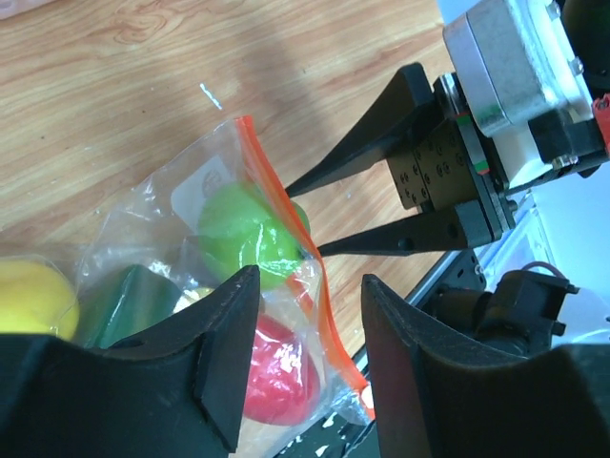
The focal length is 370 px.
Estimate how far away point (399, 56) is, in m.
0.461
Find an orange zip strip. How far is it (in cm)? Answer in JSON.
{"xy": [254, 157], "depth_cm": 24.0}
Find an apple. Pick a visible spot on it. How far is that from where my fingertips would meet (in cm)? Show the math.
Where the fingertips would meet: pixel (309, 278), depth ≈ 14.9 cm
Apple: pixel (282, 393), depth ≈ 23.3 cm
Ahead = object depth - fingertip depth = 23.3 - 14.9 = 8.4 cm
Right of the fingertips ≈ -1.7 cm
Down from the fingertips ≈ 8.3 cm
Total distance = √(ahead² + right² + down²) = √(8.4² + (-1.7)² + 8.3²) = 11.9 cm
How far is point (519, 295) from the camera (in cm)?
37.4
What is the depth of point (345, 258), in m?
0.401
